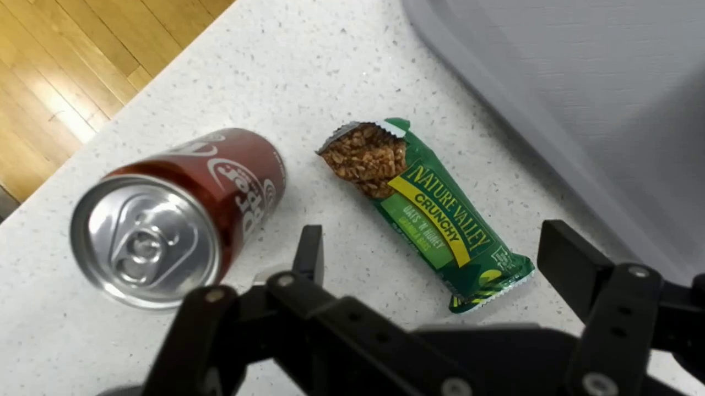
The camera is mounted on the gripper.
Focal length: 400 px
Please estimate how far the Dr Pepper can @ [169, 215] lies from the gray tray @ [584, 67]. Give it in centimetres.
Roughly 21.1cm
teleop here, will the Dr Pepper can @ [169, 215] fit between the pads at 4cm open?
Nope
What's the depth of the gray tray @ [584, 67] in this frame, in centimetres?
Roughly 21.1cm
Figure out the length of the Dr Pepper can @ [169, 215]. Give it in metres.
Roughly 0.107m
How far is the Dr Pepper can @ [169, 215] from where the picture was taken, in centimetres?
Roughly 13.8cm
